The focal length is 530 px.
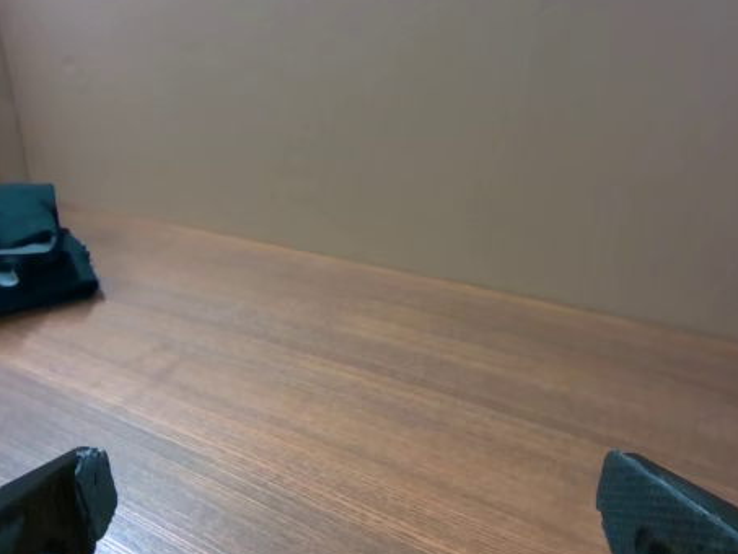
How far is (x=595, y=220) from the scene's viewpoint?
561 millimetres

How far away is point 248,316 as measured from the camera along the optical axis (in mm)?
559

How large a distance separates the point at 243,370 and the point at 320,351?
0.074 metres

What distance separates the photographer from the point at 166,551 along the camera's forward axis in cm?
29.6

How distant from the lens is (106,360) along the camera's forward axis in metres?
0.474

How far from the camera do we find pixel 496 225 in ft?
2.003

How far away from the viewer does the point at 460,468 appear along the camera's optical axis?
0.365 metres

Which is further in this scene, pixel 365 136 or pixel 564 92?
pixel 365 136

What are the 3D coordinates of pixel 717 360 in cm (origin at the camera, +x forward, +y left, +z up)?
(50.2, -33.0, -7.9)

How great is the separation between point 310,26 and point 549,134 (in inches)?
11.96

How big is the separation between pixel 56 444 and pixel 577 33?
567 millimetres

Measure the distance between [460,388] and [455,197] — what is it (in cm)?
25.2

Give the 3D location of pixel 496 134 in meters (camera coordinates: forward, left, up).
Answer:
(0.574, -0.137, 0.154)

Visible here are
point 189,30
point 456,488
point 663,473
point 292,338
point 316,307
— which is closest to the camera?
point 663,473

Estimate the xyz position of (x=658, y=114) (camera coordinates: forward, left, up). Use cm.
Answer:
(50.1, -27.3, 15.2)

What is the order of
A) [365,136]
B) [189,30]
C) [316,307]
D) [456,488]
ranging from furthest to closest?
[189,30]
[365,136]
[316,307]
[456,488]

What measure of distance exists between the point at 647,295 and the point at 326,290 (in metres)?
0.351

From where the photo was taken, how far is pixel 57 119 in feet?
2.888

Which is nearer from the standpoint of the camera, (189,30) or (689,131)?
(689,131)

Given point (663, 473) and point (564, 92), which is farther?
point (564, 92)

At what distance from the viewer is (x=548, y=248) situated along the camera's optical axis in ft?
1.946

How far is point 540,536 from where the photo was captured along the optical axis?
12.39 inches

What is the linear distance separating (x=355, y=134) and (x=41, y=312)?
0.406 meters
